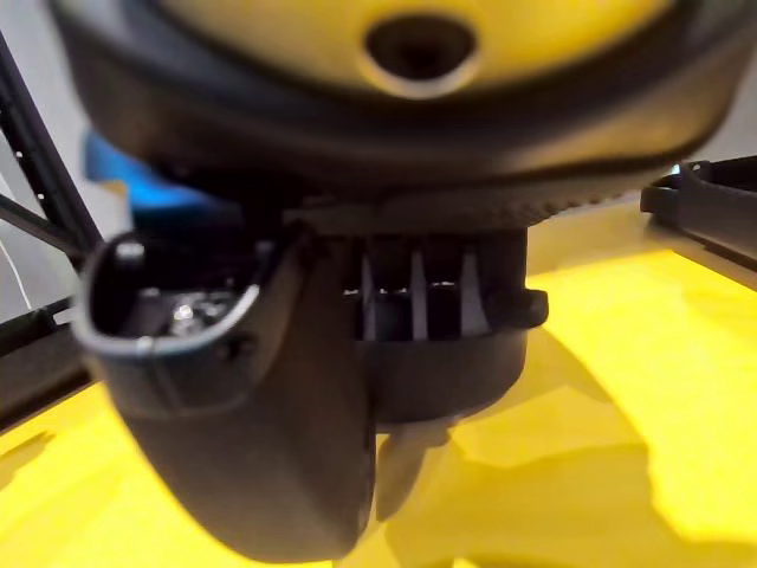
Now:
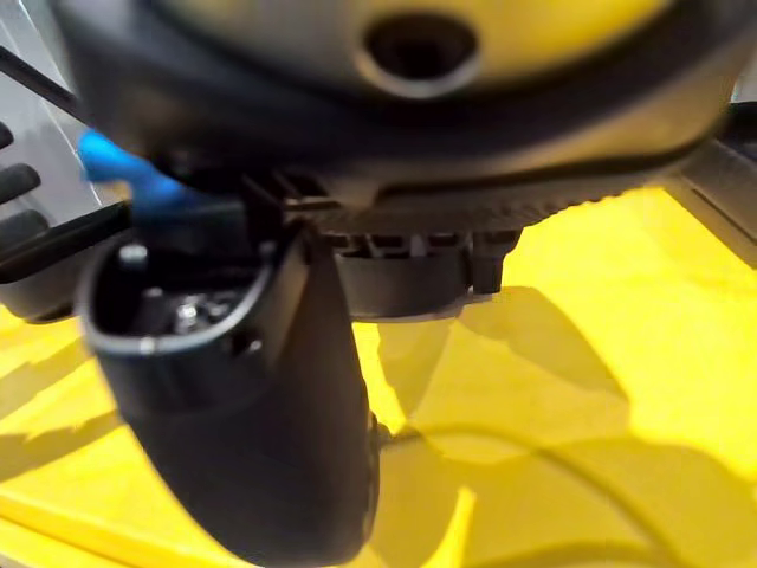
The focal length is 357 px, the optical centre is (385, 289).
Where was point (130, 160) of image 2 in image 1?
moved
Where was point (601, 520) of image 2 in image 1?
out of view
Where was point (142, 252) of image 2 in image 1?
on the gripper
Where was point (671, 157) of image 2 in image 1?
on the gripper
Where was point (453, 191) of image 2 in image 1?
on the gripper
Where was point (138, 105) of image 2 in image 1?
on the gripper
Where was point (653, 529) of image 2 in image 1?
out of view
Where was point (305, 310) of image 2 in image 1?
on the gripper
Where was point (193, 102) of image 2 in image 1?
on the gripper
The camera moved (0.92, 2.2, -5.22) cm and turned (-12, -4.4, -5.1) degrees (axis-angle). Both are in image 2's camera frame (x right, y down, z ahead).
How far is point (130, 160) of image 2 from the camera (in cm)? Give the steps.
Match in image 1: it moved, so can't triangulate
Depth ≈ 5.5 cm
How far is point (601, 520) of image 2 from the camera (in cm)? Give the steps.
Match in image 1: out of view, so can't triangulate
Depth ≈ 11.6 cm
